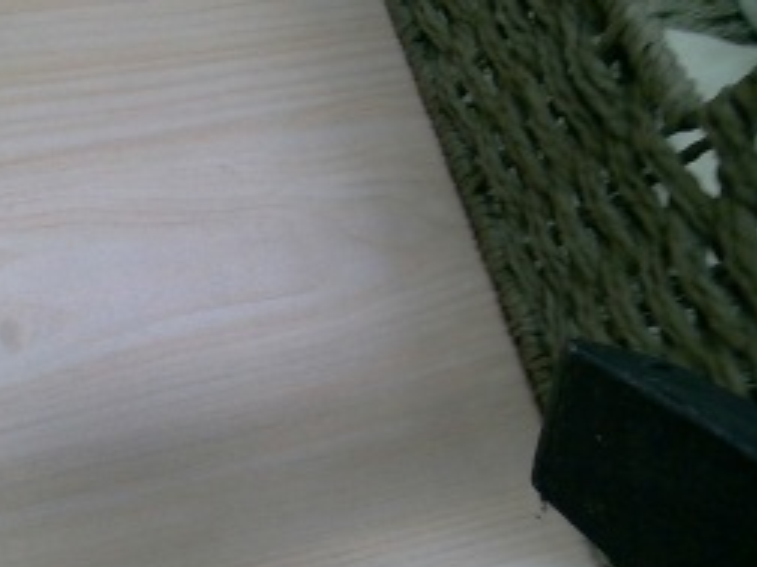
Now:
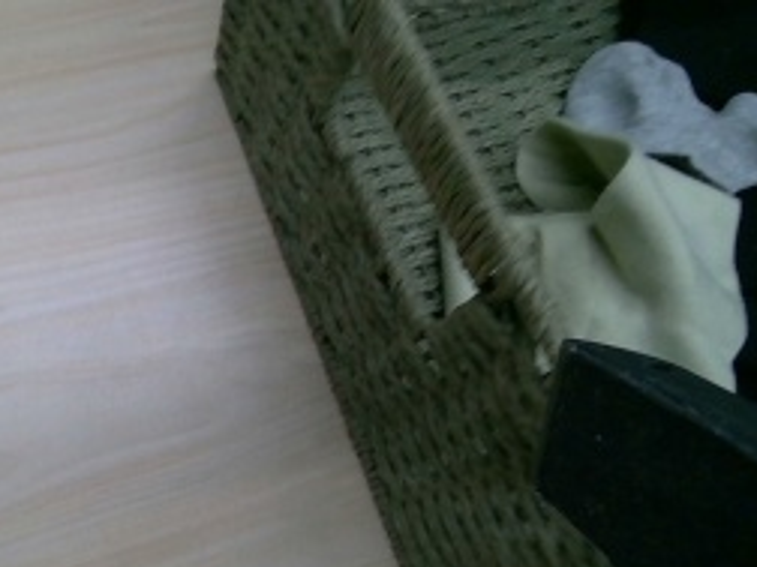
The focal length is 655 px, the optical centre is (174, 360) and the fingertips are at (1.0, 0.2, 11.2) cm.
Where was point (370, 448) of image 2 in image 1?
[539, 329]
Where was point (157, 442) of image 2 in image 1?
[249, 306]
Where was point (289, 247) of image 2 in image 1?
[433, 72]
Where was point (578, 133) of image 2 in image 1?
out of view
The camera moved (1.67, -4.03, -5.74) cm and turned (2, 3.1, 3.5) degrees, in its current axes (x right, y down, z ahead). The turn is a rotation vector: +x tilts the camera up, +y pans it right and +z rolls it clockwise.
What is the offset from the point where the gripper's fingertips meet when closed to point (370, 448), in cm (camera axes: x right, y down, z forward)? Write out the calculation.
In image 1: (539, 329)
Lens distortion: small
Corrected for the turn = (539, 329) rotated by (-2, -3.1, -3.5) degrees = (492, 332)
Disparity in x = 492 - 370 = 122 px
Pixels from centre = 492 - 174 = 318 px
Depth = (focal length * move right - pixels from centre * move ahead) / disparity = (655 * 1.67 - 318 * (-5.74)) / 122 = (1093.85 - (-1825.32)) / 122 = 2919.17 / 122 = 23.9 cm
Right of the camera = (x - centre x) * depth / focal length = (370 - 174) * 23.9 / 655 = 7.2 cm
Down from the camera = (y - centre y) * depth / focal length = (448 - 360) * 23.9 / 655 = 3.2 cm
From the fingertips = (right, down, depth) - fingertips = (7.2, 3.2, 23.9) - (1.0, 0.2, 11.2) = (6.2, 3.0, 12.7) cm
Between the fingers? no
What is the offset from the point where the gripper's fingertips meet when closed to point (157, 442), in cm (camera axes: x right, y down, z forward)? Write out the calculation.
In image 1: (249, 306)
Lens distortion: small
Corrected for the turn = (249, 306) rotated by (-2, -3.1, -3.5) degrees = (210, 326)
Disparity in y = 326 - 442 = -116 px
Pixels from centre = 326 - 360 = -34 px
Depth = (focal length * move down - pixels from centre * move ahead) / disparity = (655 * (-4.03) - (-34) * (-5.74)) / (-116) = (-2639.65 - 195.16) / (-116) = -2834.81 / (-116) = 24.4 cm
Right of the camera = (x - centre x) * depth / focal length = (157 - 174) * 24.4 / 655 = -0.6 cm
Down from the camera = (y - centre y) * depth / focal length = (442 - 360) * 24.4 / 655 = 3.1 cm
From the fingertips = (right, down, depth) - fingertips = (-0.6, 3.1, 24.4) - (1.0, 0.2, 11.2) = (-1.6, 2.9, 13.2) cm
Between the fingers? no
